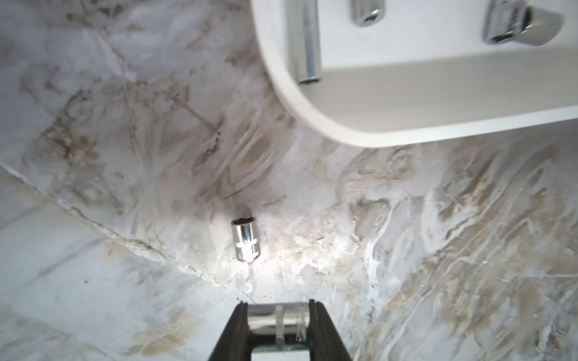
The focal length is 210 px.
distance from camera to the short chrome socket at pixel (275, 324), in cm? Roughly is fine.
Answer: 8
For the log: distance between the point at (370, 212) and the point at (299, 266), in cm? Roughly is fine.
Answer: 7
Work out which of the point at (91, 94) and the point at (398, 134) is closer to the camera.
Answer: point at (398, 134)
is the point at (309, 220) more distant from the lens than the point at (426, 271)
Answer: no
